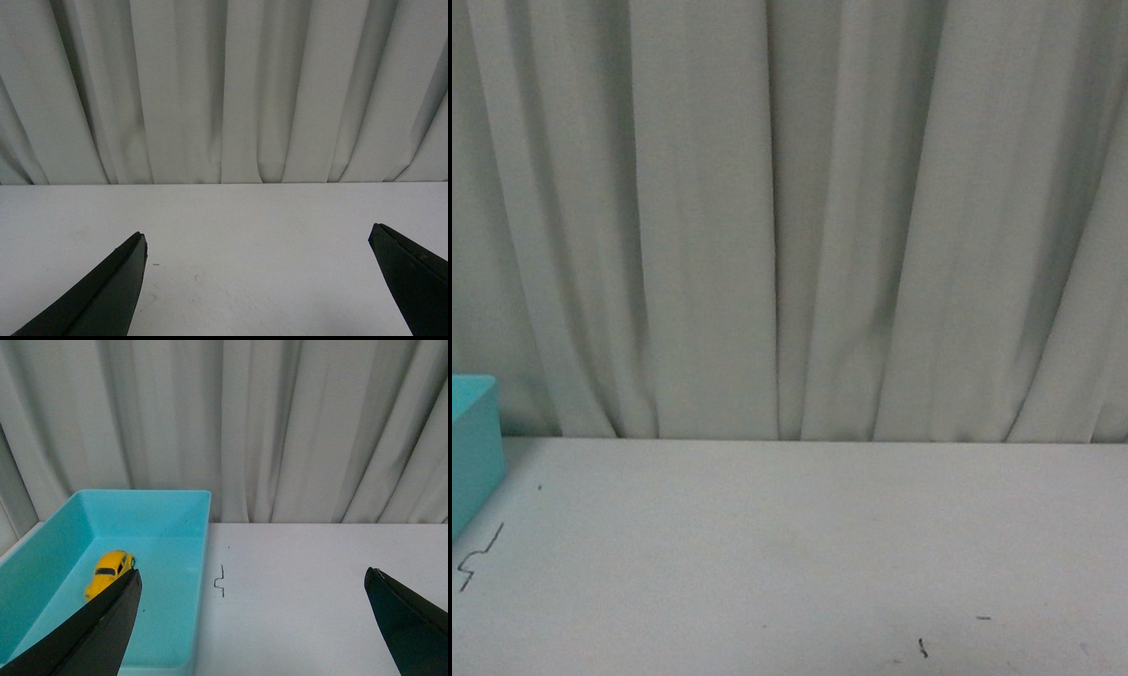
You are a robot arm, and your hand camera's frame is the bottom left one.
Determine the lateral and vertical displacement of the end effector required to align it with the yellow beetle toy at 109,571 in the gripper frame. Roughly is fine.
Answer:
Left 18 centimeters and down 21 centimeters
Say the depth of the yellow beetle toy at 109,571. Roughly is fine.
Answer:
41 centimeters
